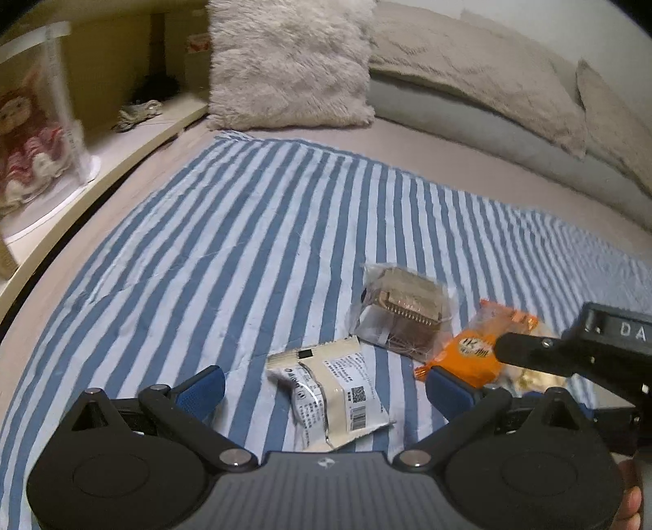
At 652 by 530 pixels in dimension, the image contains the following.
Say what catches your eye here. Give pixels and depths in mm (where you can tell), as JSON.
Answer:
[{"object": "brown wafer packet", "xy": [404, 314], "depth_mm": 213}, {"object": "clear case", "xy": [33, 134]}, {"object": "fluffy pillow", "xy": [289, 65], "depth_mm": 402}, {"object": "low shelf", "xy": [122, 146], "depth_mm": 337}, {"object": "orange packet", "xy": [477, 351], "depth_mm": 202}, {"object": "blue-striped cloth", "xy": [253, 228], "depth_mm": 269}]

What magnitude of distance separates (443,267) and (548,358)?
0.631 ft

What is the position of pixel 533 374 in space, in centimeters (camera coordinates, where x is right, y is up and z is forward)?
(18.3, -6.7, 21.6)

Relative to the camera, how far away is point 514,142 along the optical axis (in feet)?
2.008

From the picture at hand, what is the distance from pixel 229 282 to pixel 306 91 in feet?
1.384

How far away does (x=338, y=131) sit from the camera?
53.9 cm

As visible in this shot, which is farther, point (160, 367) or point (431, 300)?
point (431, 300)

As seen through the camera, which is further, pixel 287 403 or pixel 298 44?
pixel 298 44

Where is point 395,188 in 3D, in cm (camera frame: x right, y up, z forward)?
(9.4, 14.5, 37.7)

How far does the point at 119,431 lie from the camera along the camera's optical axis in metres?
0.059

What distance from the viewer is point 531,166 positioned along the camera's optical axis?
2.095ft

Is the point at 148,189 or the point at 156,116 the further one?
the point at 156,116

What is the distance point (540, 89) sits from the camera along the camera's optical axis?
1.733 feet

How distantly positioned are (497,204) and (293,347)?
0.390 meters

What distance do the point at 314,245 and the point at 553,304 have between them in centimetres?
28.9

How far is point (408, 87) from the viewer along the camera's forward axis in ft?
1.920

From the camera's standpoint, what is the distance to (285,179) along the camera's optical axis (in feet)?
1.082

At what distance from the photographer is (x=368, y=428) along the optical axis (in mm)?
168
